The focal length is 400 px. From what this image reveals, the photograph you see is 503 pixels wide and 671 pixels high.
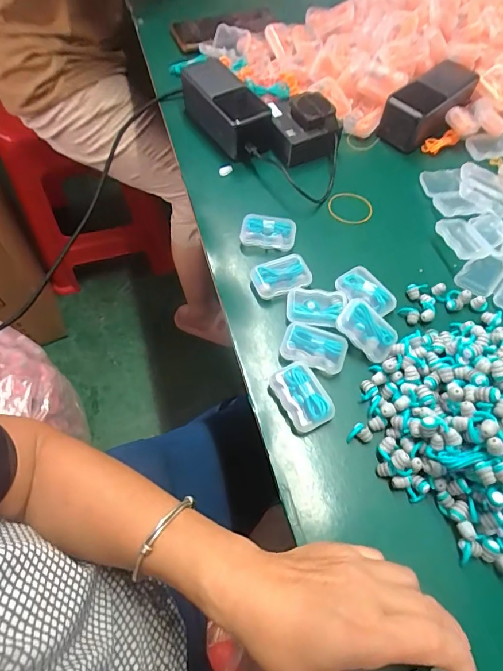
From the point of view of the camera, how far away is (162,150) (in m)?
0.77

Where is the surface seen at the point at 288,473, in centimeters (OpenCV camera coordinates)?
(2.9, 10.6, 31.2)

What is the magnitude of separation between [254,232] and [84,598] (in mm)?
335

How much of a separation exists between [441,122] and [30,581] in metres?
0.58

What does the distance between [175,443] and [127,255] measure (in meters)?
0.88

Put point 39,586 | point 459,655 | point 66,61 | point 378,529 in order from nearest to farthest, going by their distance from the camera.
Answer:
point 459,655, point 39,586, point 378,529, point 66,61

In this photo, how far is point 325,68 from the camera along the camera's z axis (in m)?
0.50

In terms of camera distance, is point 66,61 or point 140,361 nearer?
point 66,61

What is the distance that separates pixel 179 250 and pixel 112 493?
2.387 ft

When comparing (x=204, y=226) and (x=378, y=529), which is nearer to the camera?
(x=378, y=529)

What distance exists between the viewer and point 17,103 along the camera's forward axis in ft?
2.46

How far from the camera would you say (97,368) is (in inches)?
44.18

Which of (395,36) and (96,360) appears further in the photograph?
(96,360)

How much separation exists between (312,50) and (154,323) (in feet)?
2.81

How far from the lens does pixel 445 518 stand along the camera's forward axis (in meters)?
0.30

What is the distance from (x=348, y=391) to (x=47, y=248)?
4.157ft

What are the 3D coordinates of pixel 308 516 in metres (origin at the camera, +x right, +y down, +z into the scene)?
(0.042, 0.133, 0.297)

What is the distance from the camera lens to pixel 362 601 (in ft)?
0.75

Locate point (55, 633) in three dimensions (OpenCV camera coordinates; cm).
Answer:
(-11.7, 17.8, 24.2)

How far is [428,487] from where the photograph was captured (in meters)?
0.30

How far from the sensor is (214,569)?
9.75 inches

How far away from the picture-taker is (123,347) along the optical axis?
3.870 feet

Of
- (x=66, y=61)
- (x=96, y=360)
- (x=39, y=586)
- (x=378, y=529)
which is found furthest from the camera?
(x=96, y=360)
